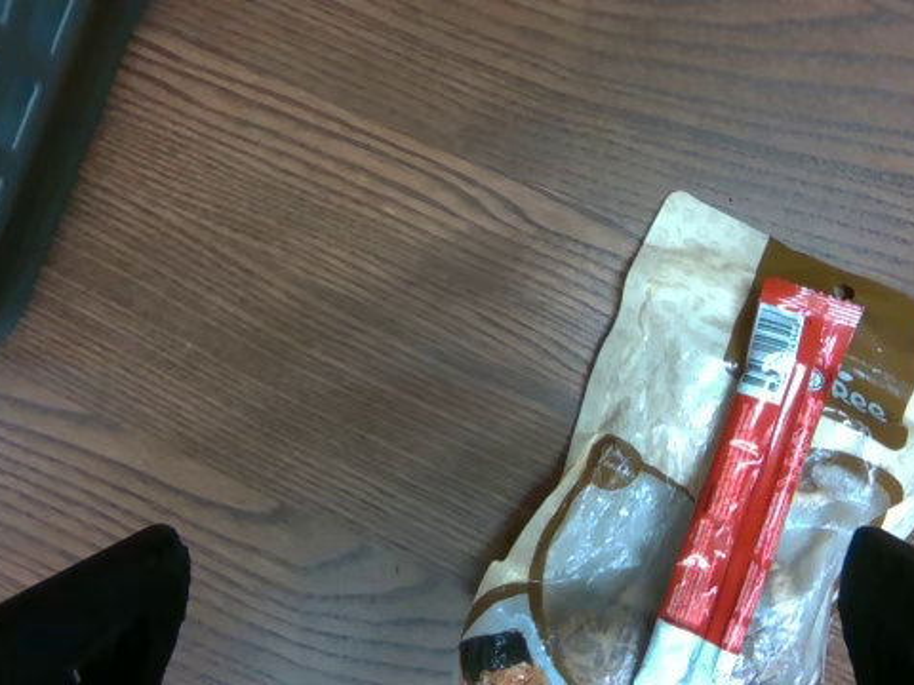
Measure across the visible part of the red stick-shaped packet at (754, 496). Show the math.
Actual size ~ 2.7 cm
Edge pixels: (708, 481), (787, 507)
Size in the image = sqrt((787 - 708)**2 + (507 - 481)**2) = 83 px
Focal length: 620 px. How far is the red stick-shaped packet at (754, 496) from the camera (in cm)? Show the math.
Depth = focal length * actual size / size in the image = 620 * 2.7 / 83 = 20.2 cm
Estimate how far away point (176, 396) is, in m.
0.263
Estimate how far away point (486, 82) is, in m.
0.257
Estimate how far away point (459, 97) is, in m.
0.257
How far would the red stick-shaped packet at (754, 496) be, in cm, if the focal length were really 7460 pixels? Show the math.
Depth = focal length * actual size / size in the image = 7460 * 2.7 / 83 = 242.7 cm
